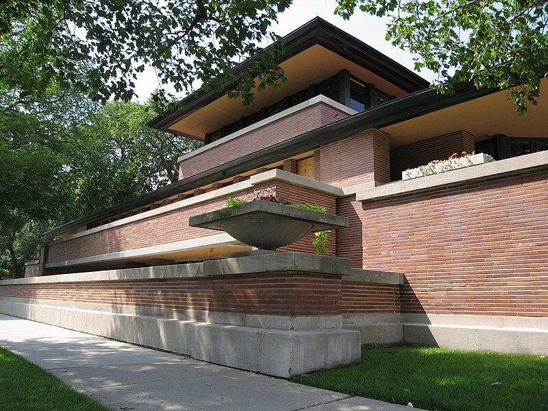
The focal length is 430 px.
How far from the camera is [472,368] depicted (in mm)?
5957

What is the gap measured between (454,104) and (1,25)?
10.3m

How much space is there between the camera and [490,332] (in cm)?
790

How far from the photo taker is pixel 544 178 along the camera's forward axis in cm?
802

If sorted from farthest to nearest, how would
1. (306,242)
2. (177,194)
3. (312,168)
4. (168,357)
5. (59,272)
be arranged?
(59,272) > (177,194) > (312,168) > (306,242) > (168,357)

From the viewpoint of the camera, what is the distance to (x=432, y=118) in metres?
12.2

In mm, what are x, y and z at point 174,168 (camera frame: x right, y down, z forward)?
(-8204, -3016, 35750)

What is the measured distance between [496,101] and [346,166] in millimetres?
4423

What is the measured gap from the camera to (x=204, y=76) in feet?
28.0

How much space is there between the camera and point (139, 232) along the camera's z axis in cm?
1783

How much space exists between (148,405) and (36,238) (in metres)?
48.1

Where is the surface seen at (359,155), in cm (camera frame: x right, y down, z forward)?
(259, -153, 1318)

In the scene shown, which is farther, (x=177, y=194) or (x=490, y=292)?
(x=177, y=194)

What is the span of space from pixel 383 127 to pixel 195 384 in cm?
966

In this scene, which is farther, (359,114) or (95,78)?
(359,114)

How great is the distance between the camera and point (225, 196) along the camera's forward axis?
13.8m

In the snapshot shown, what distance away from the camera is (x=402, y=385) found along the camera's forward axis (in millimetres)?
5105

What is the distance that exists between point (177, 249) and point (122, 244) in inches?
203

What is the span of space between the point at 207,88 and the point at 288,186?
432 centimetres

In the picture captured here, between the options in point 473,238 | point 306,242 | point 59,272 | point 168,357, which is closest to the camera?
point 168,357

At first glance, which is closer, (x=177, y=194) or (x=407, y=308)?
(x=407, y=308)

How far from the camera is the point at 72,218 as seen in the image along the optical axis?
110ft

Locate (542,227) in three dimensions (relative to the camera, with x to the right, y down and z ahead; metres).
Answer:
(4.89, 0.39, 7.93)
